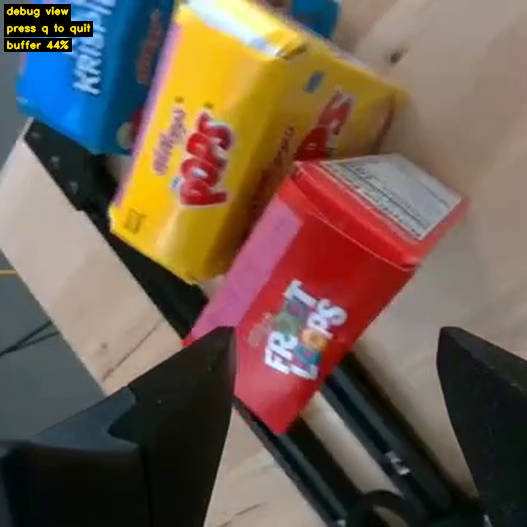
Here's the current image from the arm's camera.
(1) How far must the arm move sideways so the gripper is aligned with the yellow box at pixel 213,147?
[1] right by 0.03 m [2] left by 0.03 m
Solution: 2
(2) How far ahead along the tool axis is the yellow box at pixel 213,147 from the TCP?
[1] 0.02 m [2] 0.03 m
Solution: 2
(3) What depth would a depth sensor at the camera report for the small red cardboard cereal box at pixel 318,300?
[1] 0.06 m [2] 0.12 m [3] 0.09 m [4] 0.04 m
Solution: 2
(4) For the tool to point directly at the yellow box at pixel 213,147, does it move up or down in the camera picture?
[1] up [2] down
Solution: 1
